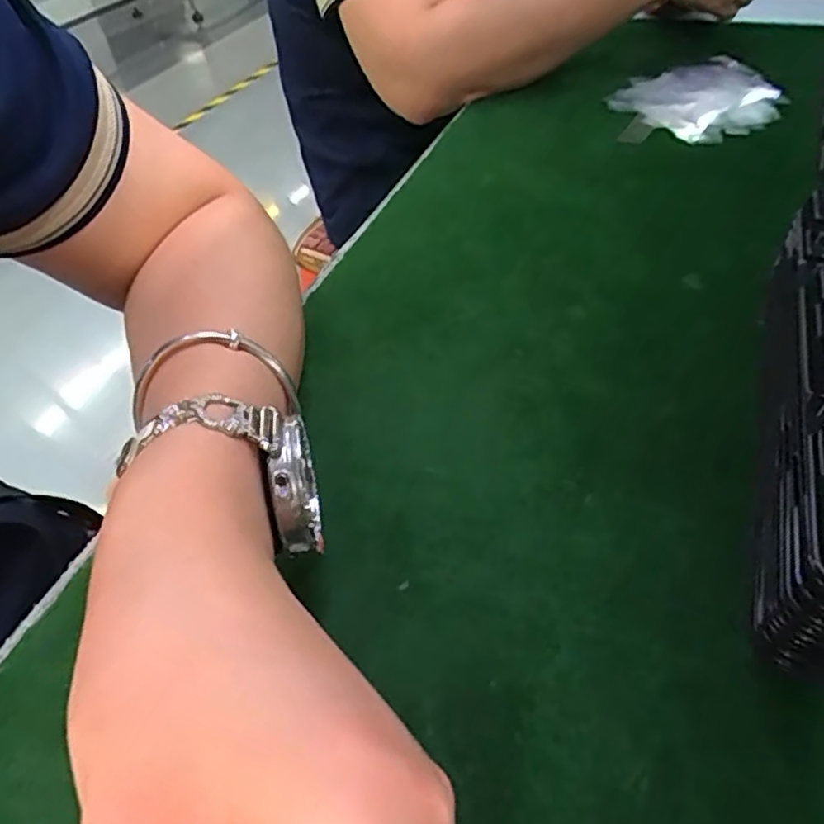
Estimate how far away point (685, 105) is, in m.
0.505
